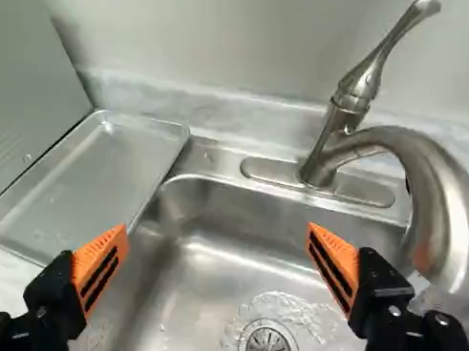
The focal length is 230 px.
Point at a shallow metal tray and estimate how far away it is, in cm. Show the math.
Location: (95, 182)
Endpoints: (18, 254), (164, 122)
Size in the image = √((164 - 18)² + (254 - 122)²) = 197 px
Actual size ≈ 32.5 cm
Distance from the camera = focal length × actual size / size in the image = 230 × 32.5 / 197 = 37.9 cm
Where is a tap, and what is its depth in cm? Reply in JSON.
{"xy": [447, 241], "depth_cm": 13.9}
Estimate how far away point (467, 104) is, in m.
0.333
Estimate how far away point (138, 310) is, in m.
0.410
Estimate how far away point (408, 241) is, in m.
0.154
